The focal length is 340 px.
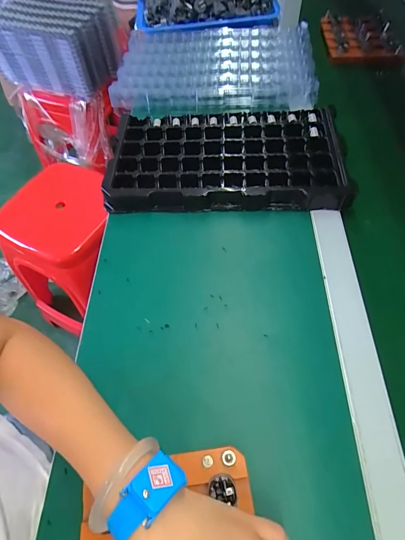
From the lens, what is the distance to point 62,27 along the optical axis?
3.019 ft

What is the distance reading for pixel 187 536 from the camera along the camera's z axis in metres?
0.215

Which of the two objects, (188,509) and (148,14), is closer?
(188,509)

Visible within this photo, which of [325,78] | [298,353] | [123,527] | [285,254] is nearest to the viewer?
[123,527]

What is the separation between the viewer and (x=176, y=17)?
2.347ft

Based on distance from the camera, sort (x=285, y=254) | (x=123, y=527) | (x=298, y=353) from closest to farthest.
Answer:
(x=123, y=527)
(x=298, y=353)
(x=285, y=254)

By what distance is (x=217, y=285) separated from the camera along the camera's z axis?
0.423 meters

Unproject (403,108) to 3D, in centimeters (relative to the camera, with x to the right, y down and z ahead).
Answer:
(40.6, -32.7, 67.8)

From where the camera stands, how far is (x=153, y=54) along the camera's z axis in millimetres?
671

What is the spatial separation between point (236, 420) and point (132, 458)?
151 millimetres

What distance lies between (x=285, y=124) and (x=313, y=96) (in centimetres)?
8.9

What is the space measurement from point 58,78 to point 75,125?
0.142m

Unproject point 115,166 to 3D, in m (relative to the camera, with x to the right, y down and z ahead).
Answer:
(-0.131, -0.156, 0.507)

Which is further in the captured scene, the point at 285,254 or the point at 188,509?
the point at 285,254

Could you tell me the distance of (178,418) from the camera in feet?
1.213

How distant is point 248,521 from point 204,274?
26.0 cm

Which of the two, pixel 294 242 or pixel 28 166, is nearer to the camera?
pixel 294 242

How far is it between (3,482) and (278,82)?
693mm

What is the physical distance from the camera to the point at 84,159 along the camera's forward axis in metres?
1.174

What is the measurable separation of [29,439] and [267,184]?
0.437 m

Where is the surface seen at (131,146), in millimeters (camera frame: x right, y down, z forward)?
(-113, -197, 536)

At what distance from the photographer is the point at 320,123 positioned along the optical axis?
0.541 m

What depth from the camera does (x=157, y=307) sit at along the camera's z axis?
0.414 metres
